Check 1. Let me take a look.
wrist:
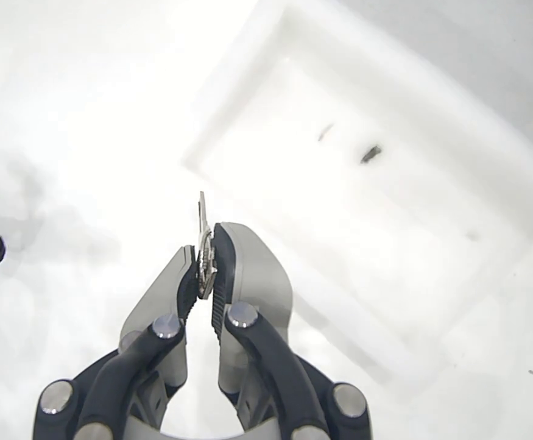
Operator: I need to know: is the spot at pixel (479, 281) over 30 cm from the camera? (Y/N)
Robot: N
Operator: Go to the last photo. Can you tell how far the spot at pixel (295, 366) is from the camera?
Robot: 7.5 cm
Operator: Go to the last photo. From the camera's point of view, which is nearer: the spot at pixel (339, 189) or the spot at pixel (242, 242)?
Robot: the spot at pixel (242, 242)
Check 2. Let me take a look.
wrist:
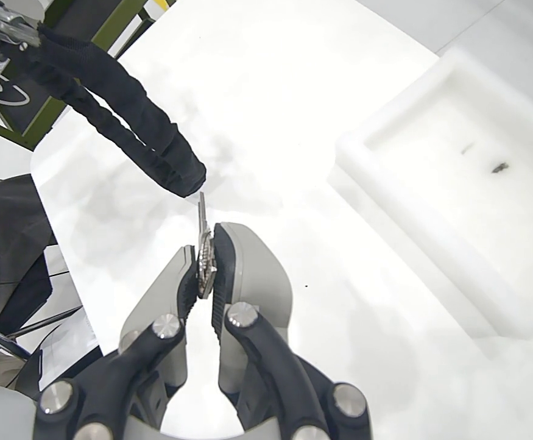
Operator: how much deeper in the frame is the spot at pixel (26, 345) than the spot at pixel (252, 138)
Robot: 34.7 cm
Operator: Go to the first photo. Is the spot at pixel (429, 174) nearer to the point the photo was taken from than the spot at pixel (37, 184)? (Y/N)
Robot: Y
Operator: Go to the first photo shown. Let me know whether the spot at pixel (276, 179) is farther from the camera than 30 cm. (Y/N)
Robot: N
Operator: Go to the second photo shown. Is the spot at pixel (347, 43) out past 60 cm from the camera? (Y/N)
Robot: N
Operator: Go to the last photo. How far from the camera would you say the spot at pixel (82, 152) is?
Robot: 49.4 cm
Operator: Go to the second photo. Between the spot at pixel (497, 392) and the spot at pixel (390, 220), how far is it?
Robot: 19.9 cm
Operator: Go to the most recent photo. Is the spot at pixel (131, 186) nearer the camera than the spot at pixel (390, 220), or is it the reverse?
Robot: the spot at pixel (390, 220)
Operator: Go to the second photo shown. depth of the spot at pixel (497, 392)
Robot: 29.0 cm
